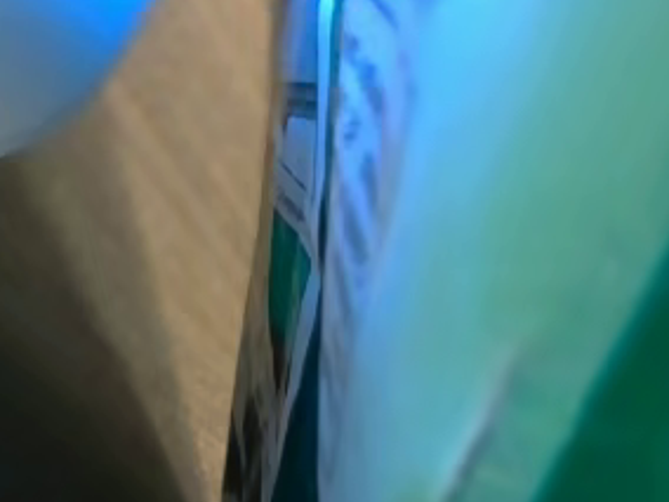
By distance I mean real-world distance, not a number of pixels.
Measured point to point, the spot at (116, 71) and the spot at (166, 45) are 0.03 m apart.
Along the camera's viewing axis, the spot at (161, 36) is 0.25 m out.
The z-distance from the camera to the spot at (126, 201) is 0.23 m.
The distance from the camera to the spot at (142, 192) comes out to 0.24 m.
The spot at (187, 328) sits 0.25 m from the camera.
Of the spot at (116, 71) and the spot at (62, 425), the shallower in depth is the spot at (62, 425).
